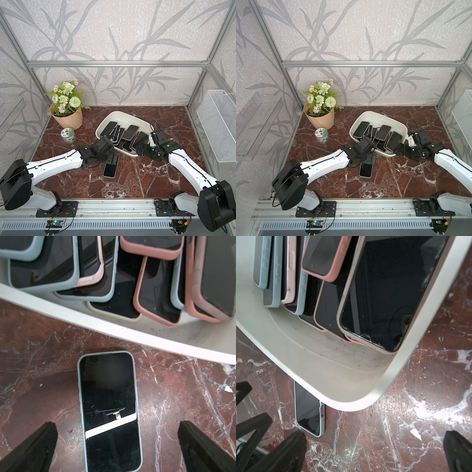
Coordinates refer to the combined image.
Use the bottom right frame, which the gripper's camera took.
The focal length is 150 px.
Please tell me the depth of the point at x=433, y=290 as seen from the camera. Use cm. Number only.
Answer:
7.2
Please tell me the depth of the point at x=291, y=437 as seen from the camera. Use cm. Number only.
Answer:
8.9
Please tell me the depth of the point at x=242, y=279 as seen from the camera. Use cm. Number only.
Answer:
30.0
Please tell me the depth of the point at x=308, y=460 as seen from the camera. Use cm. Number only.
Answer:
33.2
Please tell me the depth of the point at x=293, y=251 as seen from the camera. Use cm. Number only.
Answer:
21.8
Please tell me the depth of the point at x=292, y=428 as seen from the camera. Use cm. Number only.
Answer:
35.2
